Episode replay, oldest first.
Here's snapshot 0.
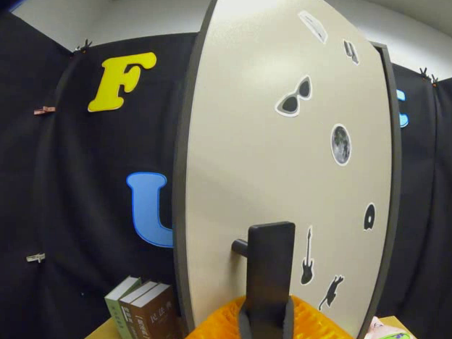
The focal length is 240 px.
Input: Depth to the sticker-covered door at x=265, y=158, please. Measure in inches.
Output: approximately 6.4 inches
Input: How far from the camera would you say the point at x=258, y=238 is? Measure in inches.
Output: approximately 4.5 inches
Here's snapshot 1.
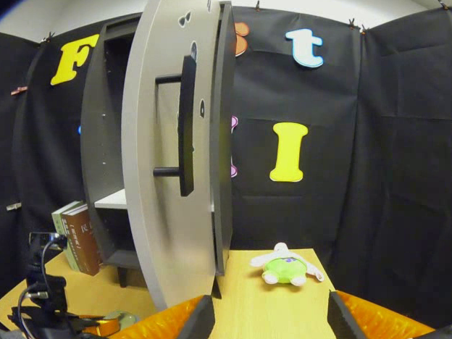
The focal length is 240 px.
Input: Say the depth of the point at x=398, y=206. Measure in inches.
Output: approximately 30.0 inches
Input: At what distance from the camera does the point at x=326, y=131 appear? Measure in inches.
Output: approximately 40.8 inches
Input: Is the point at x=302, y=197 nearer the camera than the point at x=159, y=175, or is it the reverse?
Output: the point at x=159, y=175
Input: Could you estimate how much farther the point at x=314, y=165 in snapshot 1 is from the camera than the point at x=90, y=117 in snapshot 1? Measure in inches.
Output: approximately 20.1 inches
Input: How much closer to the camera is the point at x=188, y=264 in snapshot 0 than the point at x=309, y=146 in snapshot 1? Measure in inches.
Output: 36.1 inches
